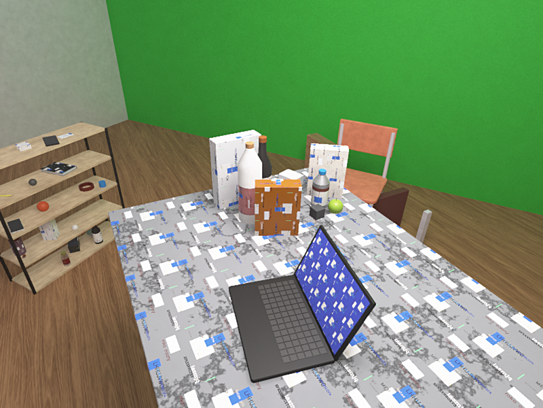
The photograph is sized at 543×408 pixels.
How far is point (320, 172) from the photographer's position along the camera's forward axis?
55.44 inches

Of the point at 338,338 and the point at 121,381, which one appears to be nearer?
the point at 338,338

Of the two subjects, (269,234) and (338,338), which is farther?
(269,234)

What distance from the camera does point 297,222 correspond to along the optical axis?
4.200 feet

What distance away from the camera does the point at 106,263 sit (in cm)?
253.2

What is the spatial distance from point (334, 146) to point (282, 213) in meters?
0.405

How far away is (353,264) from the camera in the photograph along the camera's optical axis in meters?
1.186

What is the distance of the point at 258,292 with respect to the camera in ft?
3.445

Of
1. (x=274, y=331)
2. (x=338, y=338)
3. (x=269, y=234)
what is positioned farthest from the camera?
(x=269, y=234)

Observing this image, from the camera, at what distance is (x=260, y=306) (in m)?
1.006

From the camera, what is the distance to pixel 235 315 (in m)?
0.976

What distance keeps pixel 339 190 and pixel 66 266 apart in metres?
2.009

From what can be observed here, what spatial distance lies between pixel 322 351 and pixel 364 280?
31.2 centimetres

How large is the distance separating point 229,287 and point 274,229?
0.306m

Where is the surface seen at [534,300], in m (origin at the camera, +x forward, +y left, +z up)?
(2.334, -1.713, -0.625)

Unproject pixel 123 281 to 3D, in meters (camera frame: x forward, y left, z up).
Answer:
(2.388, 0.988, -0.513)

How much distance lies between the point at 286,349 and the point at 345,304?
0.186 meters

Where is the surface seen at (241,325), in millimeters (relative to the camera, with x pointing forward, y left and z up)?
(949, 78, -321)

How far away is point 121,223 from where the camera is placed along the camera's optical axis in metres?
1.350

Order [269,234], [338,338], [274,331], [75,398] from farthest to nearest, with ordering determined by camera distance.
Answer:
[75,398] → [269,234] → [274,331] → [338,338]

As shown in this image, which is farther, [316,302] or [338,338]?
[316,302]

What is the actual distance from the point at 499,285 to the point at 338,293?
209.7 centimetres

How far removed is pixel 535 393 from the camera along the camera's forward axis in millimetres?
822
